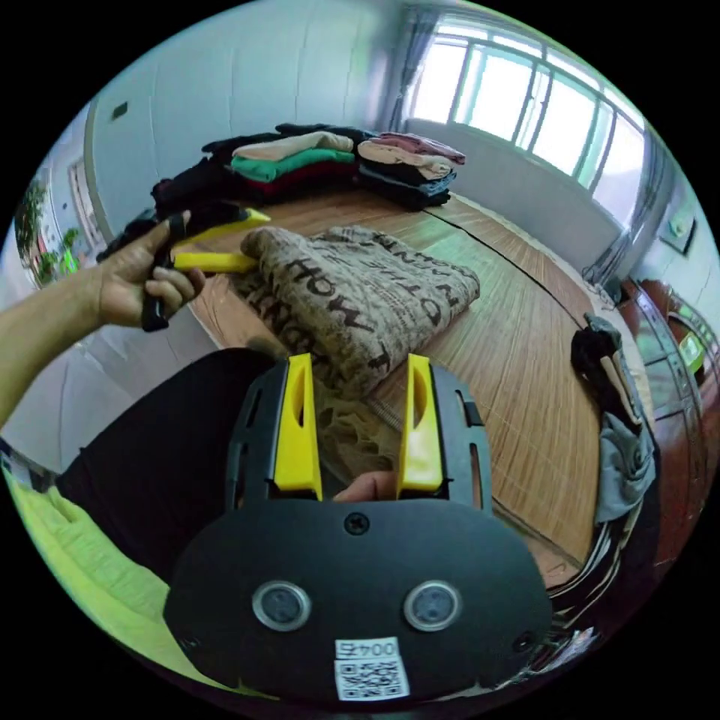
How far away does the spot at pixel (497,491) sit from the point where this was shot, in cm? -> approx. 23.7 centimetres
Check whether the spot at pixel (490,306) lies at a greater depth than the spot at pixel (383,229). -> no
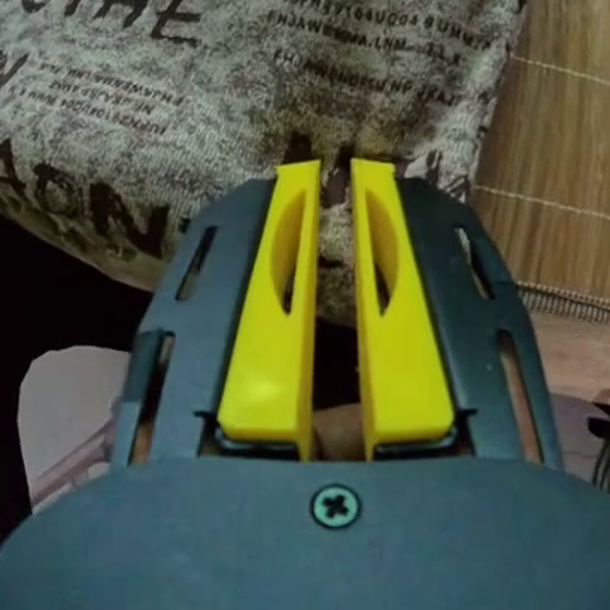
How far away does the spot at pixel (214,148) sit from the point where this was shot, in cm? -> approx. 18.5 centimetres
